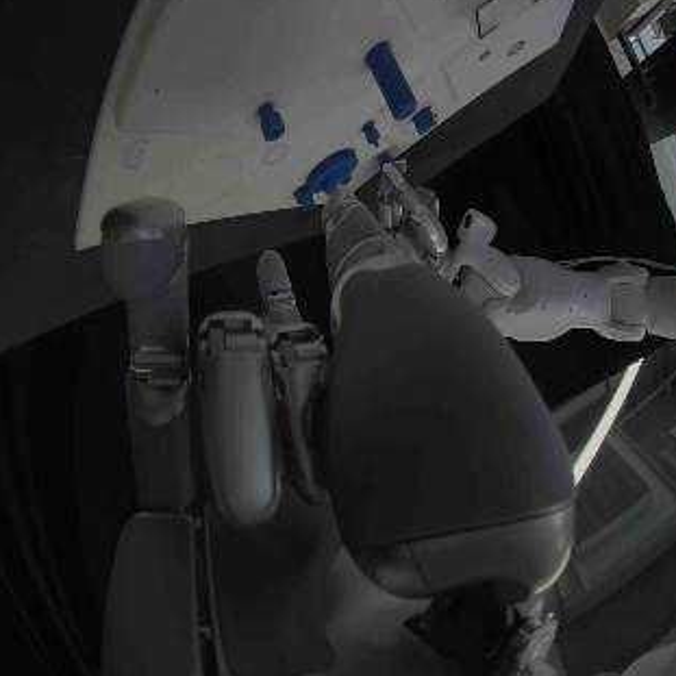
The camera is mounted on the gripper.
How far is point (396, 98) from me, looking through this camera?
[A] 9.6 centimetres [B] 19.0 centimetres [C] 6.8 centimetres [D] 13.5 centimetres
[D]
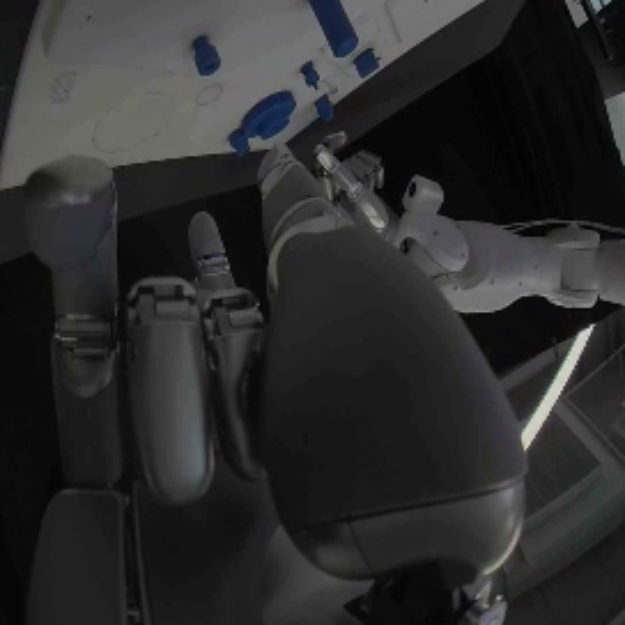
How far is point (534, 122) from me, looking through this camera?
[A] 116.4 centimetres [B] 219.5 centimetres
[A]
